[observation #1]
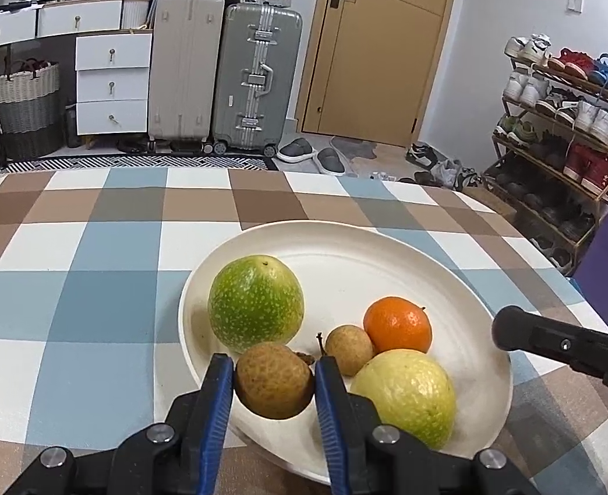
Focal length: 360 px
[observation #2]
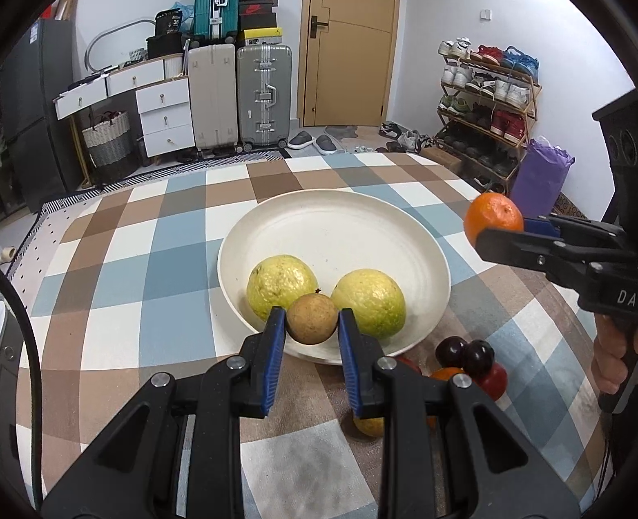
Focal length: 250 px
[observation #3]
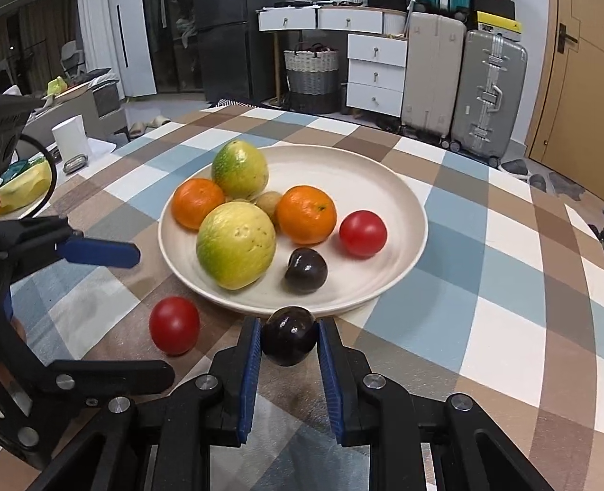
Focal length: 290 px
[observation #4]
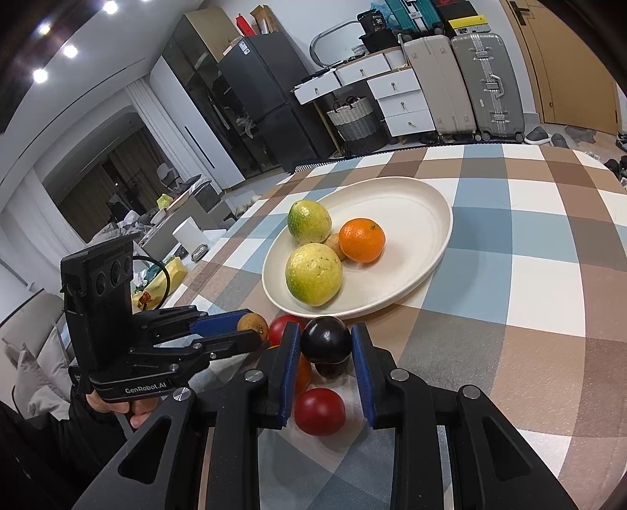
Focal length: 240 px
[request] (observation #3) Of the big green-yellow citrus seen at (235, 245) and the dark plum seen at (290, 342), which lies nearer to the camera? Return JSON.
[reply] {"answer": "dark plum"}
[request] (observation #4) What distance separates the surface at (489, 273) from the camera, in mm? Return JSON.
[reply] {"answer_mm": 156}
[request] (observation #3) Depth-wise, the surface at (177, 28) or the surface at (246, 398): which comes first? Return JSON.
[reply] {"answer": "surface at (246, 398)"}
